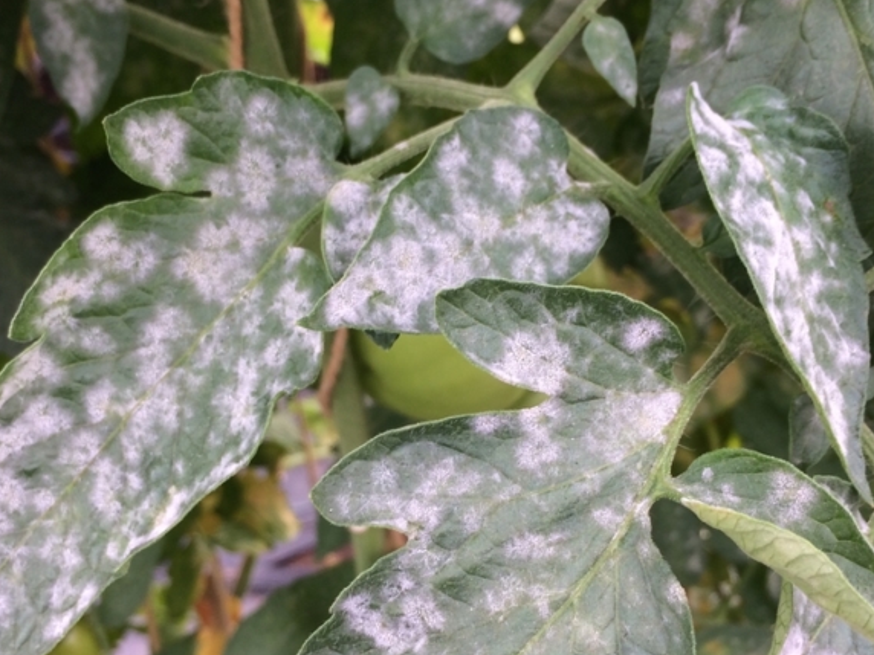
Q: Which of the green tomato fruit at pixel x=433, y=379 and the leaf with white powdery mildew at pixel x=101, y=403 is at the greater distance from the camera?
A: The green tomato fruit
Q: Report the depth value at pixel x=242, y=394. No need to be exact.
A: 241 millimeters
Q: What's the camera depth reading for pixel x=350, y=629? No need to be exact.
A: 223 millimeters
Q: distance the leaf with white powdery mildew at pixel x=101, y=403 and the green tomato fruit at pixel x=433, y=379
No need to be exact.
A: 98 millimeters
